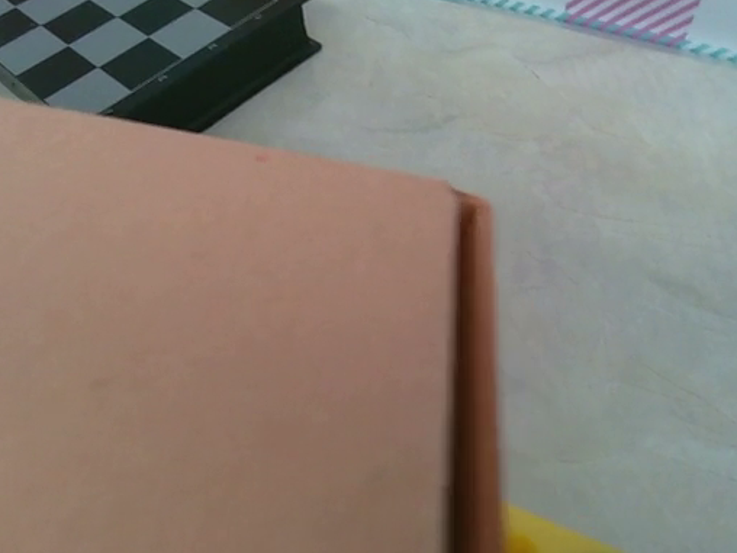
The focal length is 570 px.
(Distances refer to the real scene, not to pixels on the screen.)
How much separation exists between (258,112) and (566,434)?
0.280 m

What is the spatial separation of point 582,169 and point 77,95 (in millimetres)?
309

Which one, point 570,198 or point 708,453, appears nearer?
point 708,453

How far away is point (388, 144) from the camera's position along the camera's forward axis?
360mm

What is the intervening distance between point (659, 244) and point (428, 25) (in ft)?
0.781

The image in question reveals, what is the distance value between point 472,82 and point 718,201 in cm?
16.9

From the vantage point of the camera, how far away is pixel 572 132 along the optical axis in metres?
0.353

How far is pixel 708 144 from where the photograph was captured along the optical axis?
33.8 centimetres

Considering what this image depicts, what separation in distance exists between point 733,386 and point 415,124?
229 mm

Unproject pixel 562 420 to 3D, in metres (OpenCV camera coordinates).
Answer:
(0.086, 0.064, 0.253)

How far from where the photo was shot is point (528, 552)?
66mm

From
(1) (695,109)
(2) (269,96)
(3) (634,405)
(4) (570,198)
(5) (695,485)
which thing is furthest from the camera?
(2) (269,96)

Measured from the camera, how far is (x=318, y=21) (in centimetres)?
44.4

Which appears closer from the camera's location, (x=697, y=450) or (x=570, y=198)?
(x=697, y=450)

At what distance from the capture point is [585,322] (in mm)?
279

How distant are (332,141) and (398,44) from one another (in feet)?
0.352

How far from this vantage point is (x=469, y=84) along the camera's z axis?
38.5 cm

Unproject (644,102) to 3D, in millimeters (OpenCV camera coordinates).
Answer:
(175, -110, 363)

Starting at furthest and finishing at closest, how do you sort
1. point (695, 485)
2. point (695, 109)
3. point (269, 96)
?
point (269, 96), point (695, 109), point (695, 485)

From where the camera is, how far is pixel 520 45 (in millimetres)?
405

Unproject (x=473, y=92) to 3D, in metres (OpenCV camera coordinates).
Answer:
(0.070, -0.122, 0.381)

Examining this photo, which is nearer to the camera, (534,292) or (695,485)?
(695,485)

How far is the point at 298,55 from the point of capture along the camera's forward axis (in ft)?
1.341
